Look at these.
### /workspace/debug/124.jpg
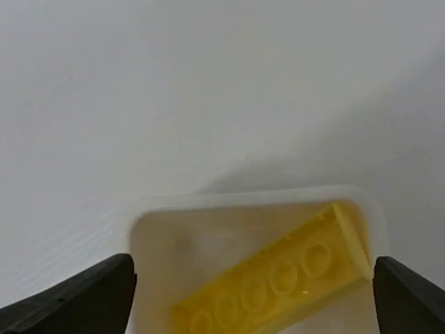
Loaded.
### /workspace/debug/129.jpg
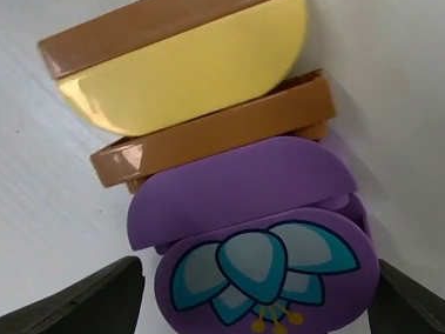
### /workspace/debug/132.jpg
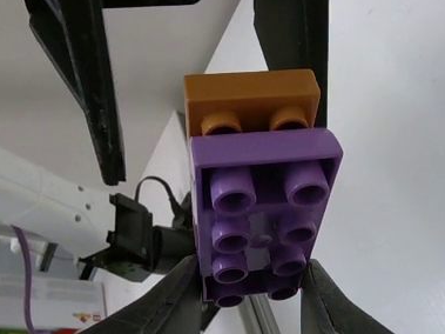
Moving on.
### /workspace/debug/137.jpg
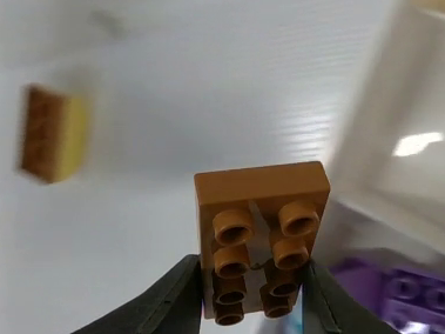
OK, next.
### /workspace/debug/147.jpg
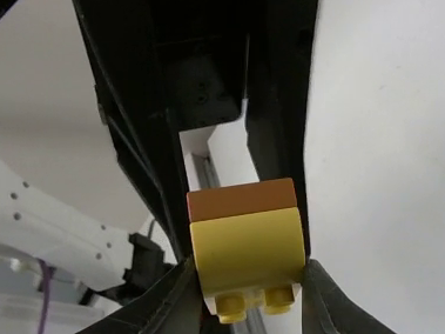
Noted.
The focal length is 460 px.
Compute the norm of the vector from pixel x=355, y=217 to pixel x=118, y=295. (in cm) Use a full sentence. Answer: The straight-line distance between pixel x=355, y=217 and pixel x=118, y=295 is 29.1 centimeters.
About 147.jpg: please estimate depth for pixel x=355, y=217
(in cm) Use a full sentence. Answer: The camera depth at pixel x=355, y=217 is 44.4 centimeters.
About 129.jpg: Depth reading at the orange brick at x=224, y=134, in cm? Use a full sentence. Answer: The orange brick at x=224, y=134 sits 11.4 centimeters from the camera.
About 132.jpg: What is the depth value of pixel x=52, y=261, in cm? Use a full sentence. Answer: In camera coordinates, pixel x=52, y=261 has a depth of 151.4 centimeters.
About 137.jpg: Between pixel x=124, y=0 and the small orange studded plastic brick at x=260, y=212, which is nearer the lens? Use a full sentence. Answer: Depth-wise, of the small orange studded plastic brick at x=260, y=212 and pixel x=124, y=0, the nearer is the small orange studded plastic brick at x=260, y=212.
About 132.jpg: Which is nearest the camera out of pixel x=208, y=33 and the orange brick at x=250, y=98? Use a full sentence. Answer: Measured from the camera, the closer of pixel x=208, y=33 and the orange brick at x=250, y=98 is the orange brick at x=250, y=98.
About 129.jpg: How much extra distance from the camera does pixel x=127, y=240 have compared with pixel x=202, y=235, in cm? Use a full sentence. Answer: The distance from the camera to pixel x=127, y=240 exceeds that to pixel x=202, y=235 by 4.2 centimeters.
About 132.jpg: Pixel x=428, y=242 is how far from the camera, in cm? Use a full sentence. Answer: The distance between the lens and pixel x=428, y=242 is 31.2 centimeters.
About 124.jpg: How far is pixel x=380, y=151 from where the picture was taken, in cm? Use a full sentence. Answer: From the lens, pixel x=380, y=151 is about 22.1 centimeters away.
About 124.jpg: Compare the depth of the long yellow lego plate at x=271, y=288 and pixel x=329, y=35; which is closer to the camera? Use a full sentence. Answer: Between the long yellow lego plate at x=271, y=288 and pixel x=329, y=35, the one that comes first in depth is the long yellow lego plate at x=271, y=288.
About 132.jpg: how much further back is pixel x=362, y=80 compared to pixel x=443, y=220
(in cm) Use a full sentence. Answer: With pixel x=443, y=220 set to zero depth, pixel x=362, y=80 sits at 11.2 centimeters.
